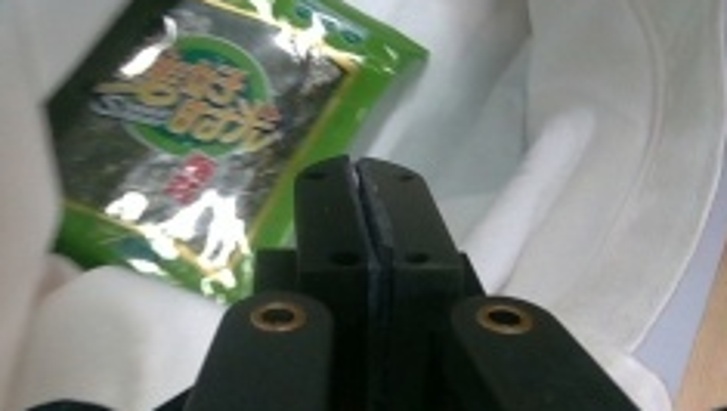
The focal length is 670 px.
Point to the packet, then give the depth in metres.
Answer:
[208,125], 0.221 metres

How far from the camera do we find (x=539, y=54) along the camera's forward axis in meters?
0.263

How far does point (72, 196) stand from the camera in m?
0.197

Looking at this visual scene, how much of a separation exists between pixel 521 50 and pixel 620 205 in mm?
109

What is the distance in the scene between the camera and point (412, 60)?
0.835 feet

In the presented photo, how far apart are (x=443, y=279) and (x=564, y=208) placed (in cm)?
12.7

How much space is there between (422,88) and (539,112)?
0.046 metres

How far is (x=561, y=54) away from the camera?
0.834 feet

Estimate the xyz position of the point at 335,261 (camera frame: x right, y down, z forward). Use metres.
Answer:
(-0.004, 0.007, 0.089)

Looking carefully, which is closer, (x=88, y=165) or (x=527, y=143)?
(x=88, y=165)

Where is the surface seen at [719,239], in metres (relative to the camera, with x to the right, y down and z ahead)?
(0.140, 0.014, 0.276)

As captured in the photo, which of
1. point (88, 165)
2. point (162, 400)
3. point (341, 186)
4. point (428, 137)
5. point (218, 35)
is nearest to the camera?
point (341, 186)

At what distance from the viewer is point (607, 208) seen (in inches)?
7.88

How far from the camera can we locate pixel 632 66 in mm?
234

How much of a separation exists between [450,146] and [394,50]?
0.138 feet

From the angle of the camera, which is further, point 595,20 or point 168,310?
point 595,20

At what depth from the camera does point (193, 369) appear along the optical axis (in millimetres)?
154

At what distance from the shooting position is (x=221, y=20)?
238mm
